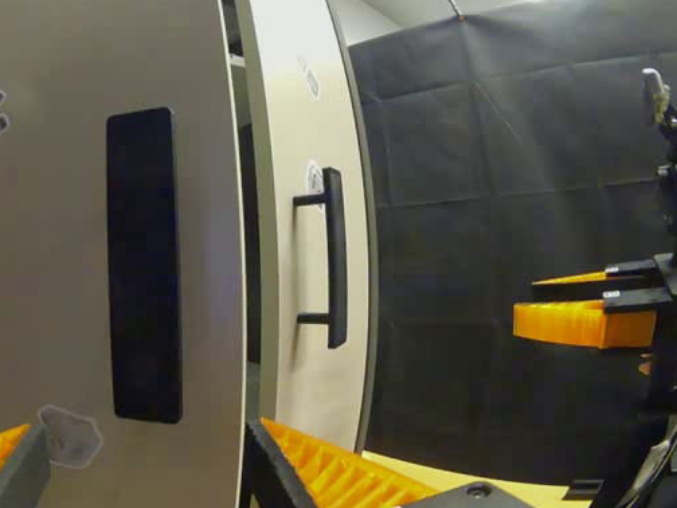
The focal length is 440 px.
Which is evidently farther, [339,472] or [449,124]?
[449,124]

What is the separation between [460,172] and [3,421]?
4.120 feet

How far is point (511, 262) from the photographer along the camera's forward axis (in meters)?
1.159

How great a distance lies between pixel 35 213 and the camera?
152mm

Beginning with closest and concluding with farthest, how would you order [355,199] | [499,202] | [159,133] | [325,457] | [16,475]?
[16,475], [325,457], [159,133], [355,199], [499,202]

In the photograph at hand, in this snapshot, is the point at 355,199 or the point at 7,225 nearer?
the point at 7,225

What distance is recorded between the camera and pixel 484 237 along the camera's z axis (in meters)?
1.199

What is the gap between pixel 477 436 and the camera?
3.781ft

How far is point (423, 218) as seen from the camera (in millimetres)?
1285

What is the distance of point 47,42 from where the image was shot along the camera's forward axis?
150 millimetres

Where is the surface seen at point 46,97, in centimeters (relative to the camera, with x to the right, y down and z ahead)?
(-12.8, -8.4, 15.1)

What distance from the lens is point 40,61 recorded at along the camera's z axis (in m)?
0.150

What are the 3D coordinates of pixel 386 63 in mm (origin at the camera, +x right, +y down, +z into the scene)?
(217, -695, 1336)

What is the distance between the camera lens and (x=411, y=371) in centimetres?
126.9

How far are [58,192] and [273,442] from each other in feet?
0.475

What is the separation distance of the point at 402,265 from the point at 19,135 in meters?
1.212

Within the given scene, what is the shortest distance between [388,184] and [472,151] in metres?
0.295

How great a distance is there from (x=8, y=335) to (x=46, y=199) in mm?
78

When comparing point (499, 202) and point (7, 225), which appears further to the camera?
point (499, 202)

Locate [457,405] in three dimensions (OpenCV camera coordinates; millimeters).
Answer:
(399, 489, 1195)

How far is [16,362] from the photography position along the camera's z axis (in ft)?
0.500

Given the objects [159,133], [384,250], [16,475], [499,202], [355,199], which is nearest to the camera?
[16,475]

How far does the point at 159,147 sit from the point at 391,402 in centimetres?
129.6
